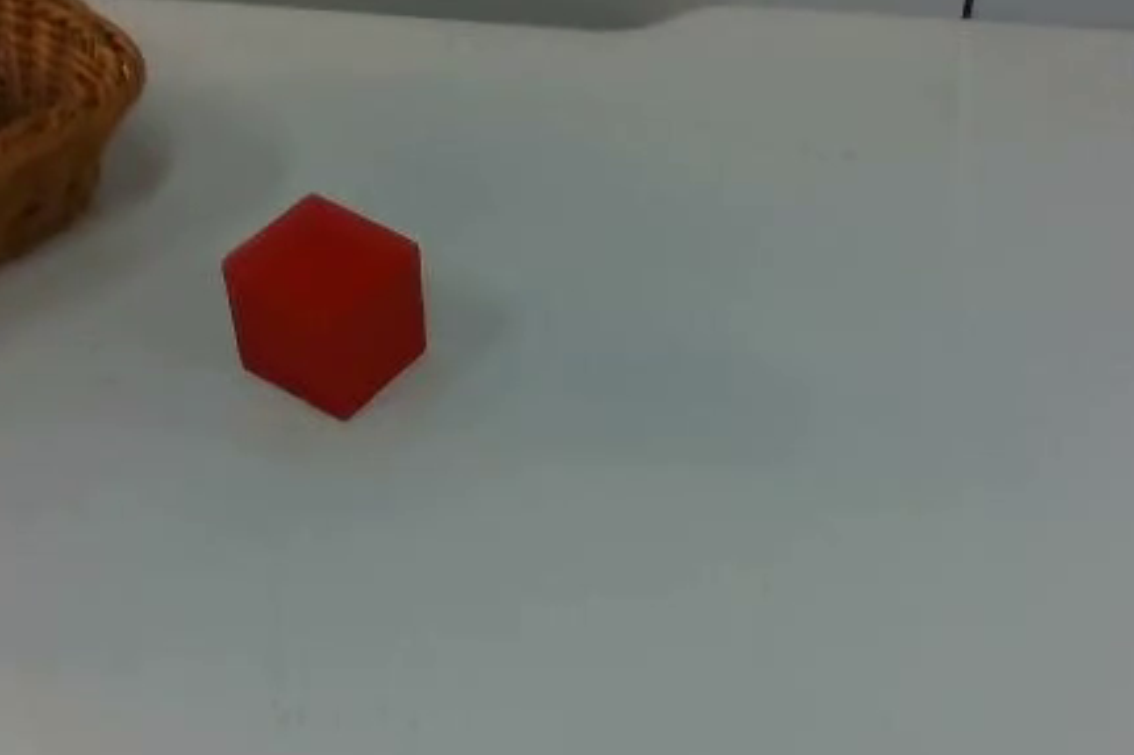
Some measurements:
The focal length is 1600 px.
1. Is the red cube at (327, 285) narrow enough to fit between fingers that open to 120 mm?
yes
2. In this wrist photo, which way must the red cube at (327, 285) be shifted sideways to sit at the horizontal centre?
right
